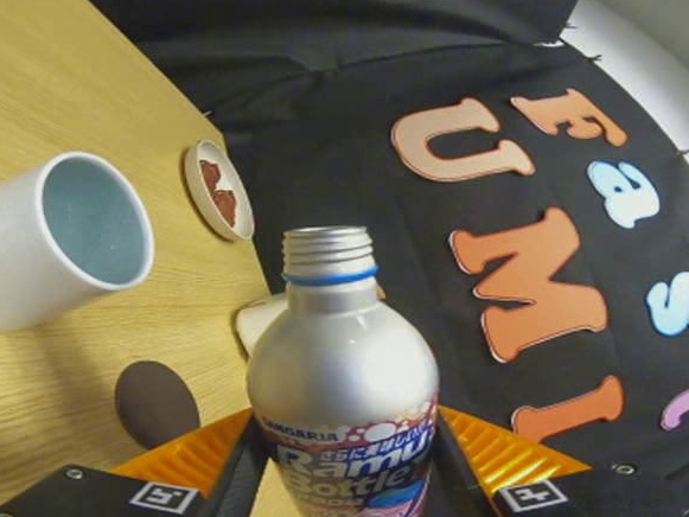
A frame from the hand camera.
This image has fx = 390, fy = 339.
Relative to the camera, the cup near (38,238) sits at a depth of 92 millimeters.
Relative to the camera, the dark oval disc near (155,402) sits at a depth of 244 millimeters.
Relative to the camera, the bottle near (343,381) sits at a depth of 100 millimeters.
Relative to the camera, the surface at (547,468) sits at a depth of 83 millimeters.
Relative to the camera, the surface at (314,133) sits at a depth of 832 millimeters.
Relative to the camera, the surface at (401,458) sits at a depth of 107 millimeters.
